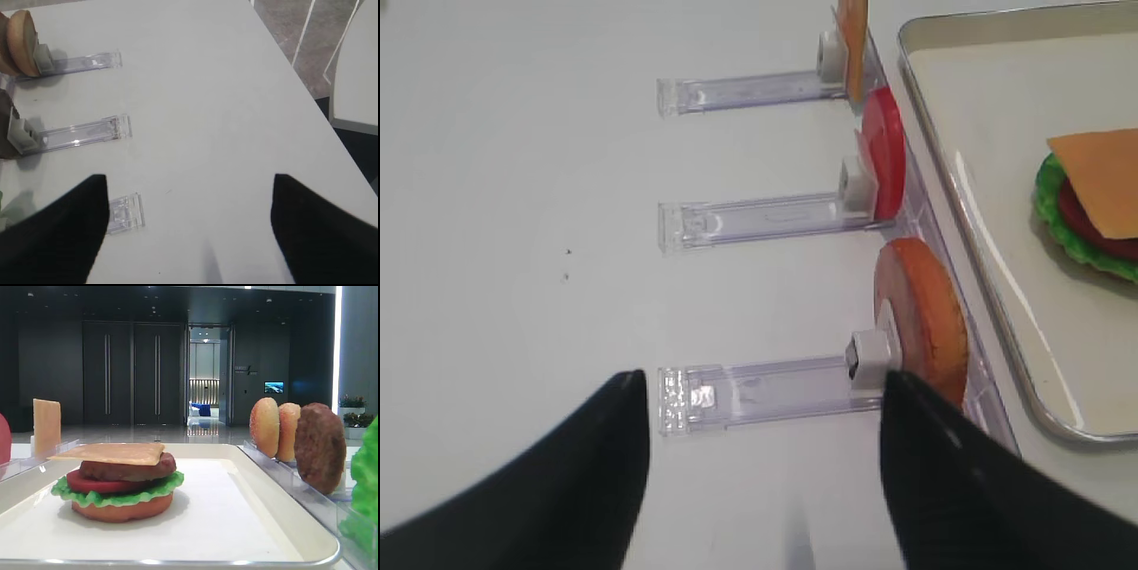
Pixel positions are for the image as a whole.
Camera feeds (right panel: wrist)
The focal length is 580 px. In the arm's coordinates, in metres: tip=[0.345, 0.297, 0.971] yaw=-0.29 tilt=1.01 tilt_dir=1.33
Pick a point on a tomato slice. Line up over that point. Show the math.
Tomato slice: at (884, 155)
Going straight down, the gripper lands at: (793, 560)
Gap right in the image: about 0.066 m
Gap up in the image: about 0.208 m
Image right, in the arm's axes = (cos(yaw), sin(yaw)) = (cos(-0.29), sin(-0.29)) = (0.958, -0.286)
Image up, in the arm's axes = (-sin(yaw), cos(yaw)) = (0.286, 0.958)
Move = gap right * image right + gap up * image up = 0.066 * (0.958, -0.286) + 0.208 * (0.286, 0.958) = (0.123, 0.180) m
New position = tip + move = (0.345, 0.297) + (0.123, 0.180) = (0.468, 0.477) m
Length of the move = sqrt(0.123^2 + 0.180^2) = 0.218 m
Lined up already (within 0.02 m)? 0.218 >= 0.02, so no
